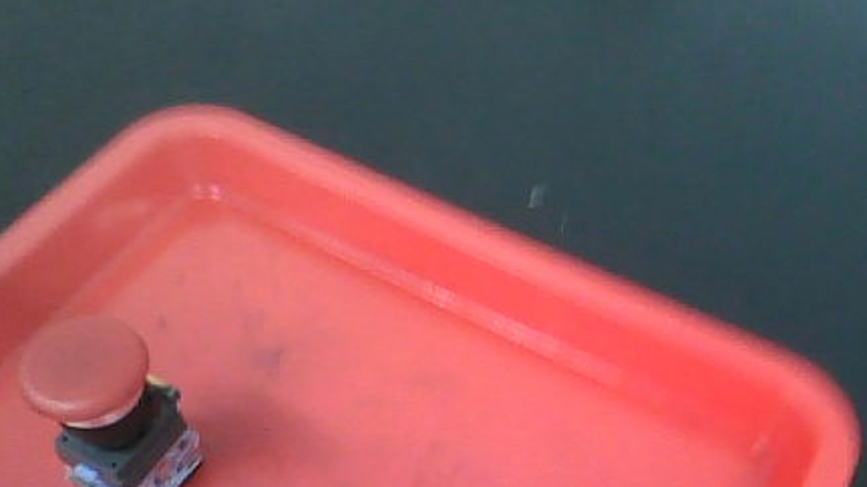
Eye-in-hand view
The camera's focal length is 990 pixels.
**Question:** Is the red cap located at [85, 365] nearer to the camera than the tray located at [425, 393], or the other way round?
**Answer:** red cap

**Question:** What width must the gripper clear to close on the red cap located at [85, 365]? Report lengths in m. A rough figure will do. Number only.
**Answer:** 0.04

